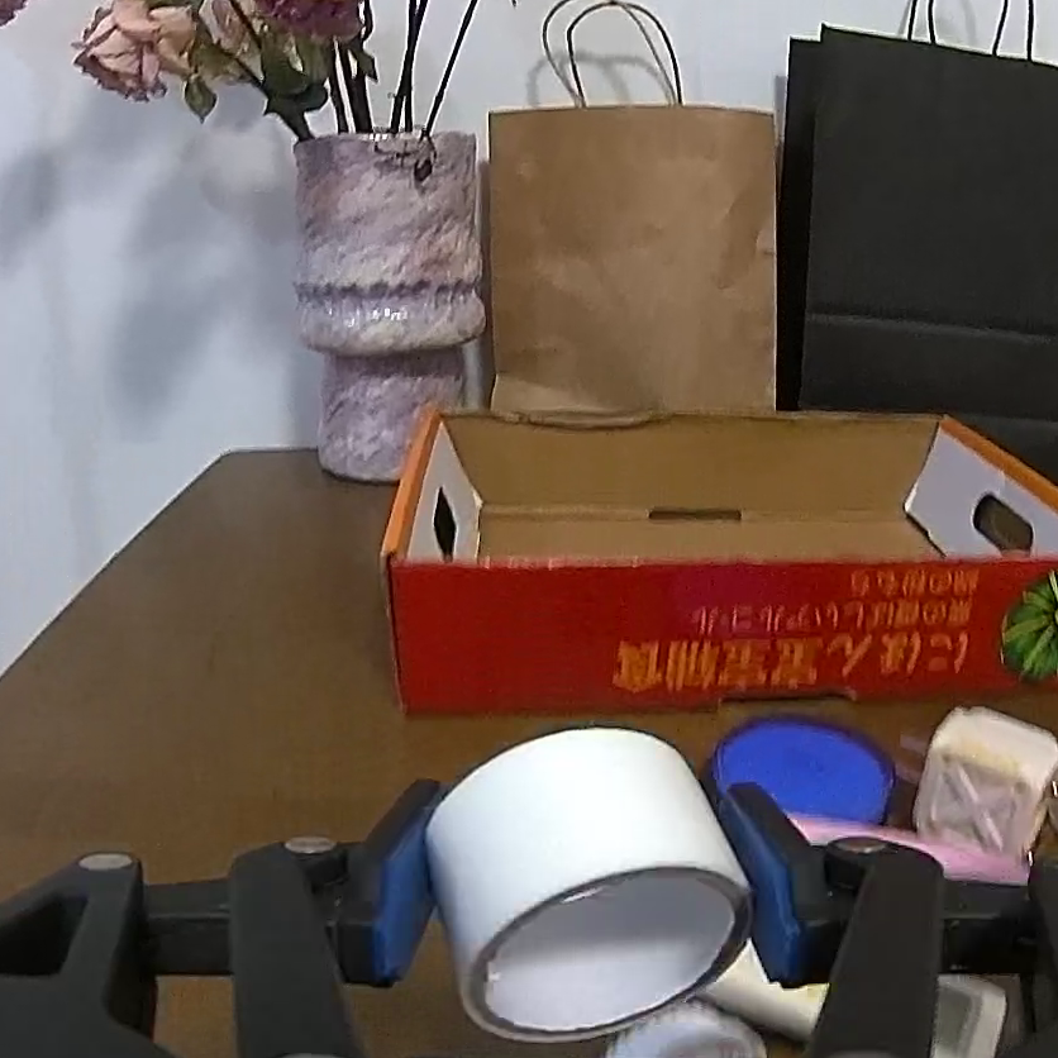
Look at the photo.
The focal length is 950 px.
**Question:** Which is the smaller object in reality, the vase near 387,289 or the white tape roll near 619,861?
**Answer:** white tape roll

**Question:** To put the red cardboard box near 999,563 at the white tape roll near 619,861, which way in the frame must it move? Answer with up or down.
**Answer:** down

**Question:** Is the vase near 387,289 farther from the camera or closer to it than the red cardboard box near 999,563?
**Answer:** farther

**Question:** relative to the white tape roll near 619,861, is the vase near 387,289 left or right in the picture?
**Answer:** left

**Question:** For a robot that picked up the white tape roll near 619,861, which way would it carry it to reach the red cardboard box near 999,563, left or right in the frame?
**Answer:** right

